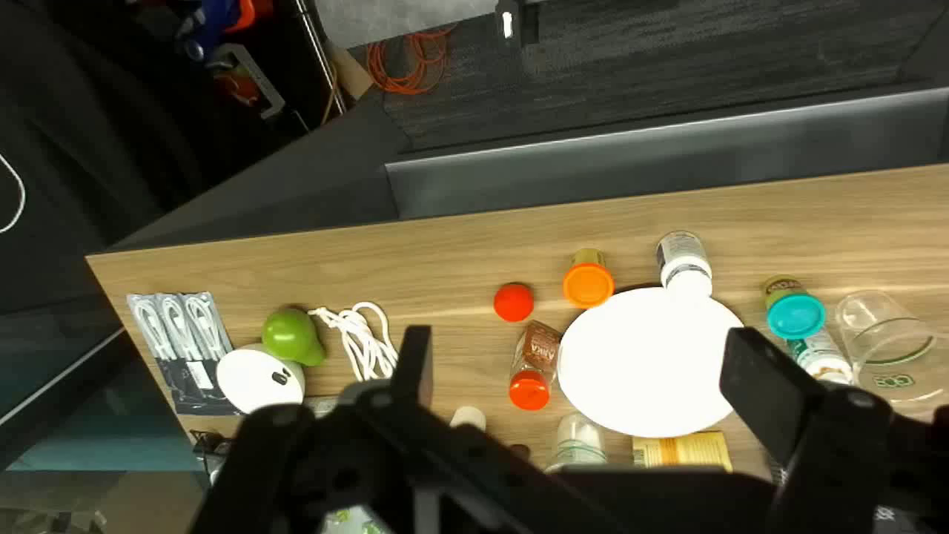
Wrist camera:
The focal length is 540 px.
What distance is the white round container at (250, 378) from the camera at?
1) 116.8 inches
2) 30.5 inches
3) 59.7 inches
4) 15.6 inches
2) 30.5 inches
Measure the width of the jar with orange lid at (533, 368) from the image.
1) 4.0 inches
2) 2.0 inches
2) 2.0 inches
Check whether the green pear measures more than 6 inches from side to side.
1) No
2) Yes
1) No
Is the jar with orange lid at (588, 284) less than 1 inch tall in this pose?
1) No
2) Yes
1) No
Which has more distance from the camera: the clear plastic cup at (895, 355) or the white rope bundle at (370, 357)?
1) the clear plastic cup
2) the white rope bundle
2) the white rope bundle
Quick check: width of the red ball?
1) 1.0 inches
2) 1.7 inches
2) 1.7 inches
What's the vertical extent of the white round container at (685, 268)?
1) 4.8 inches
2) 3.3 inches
2) 3.3 inches
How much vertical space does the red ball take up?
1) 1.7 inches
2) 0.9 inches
1) 1.7 inches
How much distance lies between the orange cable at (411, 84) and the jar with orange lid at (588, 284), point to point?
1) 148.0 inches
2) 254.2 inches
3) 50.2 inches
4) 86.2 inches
3) 50.2 inches
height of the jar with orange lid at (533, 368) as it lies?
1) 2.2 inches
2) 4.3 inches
2) 4.3 inches
